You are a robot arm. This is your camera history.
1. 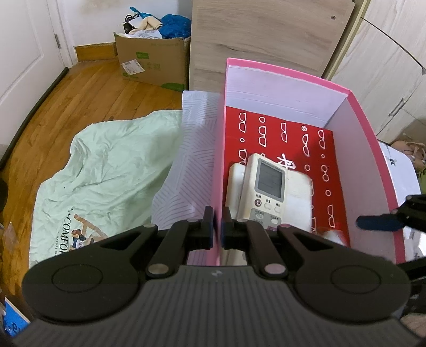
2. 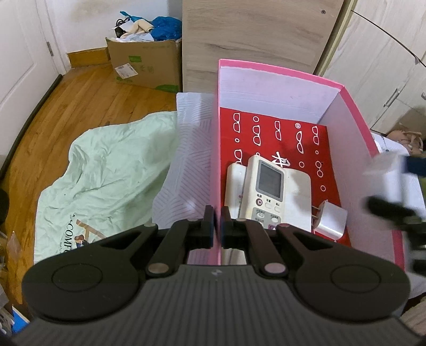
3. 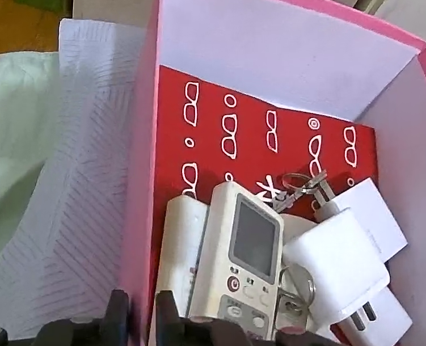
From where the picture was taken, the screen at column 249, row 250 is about 0.220 meters away.
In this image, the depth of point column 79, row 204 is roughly 0.251 meters.
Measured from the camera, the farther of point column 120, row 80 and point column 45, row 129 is point column 45, row 129.
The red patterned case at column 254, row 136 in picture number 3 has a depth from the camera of 0.300 meters.
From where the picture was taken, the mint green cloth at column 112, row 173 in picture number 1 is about 0.584 meters away.
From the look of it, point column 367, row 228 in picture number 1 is 0.178 meters from the camera.
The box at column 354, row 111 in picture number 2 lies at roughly 0.233 meters from the camera.
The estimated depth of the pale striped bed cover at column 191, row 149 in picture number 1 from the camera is 0.286 meters.
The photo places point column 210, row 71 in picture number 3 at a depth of 0.304 meters.
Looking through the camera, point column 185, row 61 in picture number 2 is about 0.605 meters away.
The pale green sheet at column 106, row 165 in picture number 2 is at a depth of 0.607 meters.
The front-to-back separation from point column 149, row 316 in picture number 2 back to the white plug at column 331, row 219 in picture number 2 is 0.182 meters.
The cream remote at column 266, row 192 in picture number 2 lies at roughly 0.211 meters from the camera.
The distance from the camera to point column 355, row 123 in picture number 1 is 0.240 meters.
